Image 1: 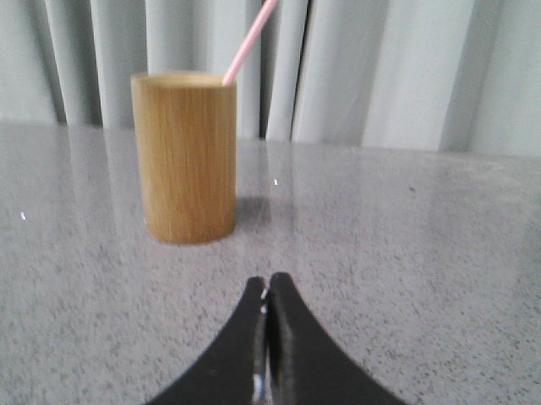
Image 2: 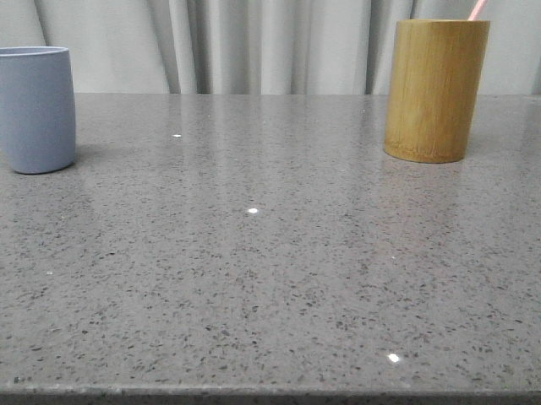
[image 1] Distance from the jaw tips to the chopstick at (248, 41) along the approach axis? 25.8 centimetres.
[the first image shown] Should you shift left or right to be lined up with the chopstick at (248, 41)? Left.
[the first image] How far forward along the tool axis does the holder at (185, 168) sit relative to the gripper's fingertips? 20.8 centimetres.
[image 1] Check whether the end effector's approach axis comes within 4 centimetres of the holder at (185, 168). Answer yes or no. No.
